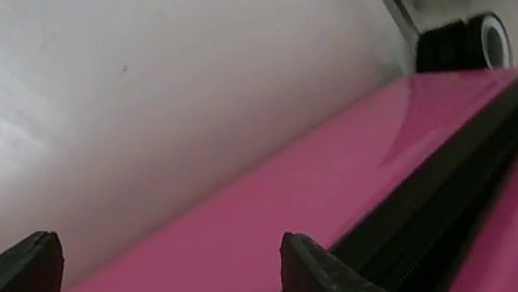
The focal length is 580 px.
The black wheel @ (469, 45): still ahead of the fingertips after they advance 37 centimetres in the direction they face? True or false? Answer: false
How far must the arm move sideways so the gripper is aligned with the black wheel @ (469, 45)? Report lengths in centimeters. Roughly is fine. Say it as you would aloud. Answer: right by eighteen centimetres
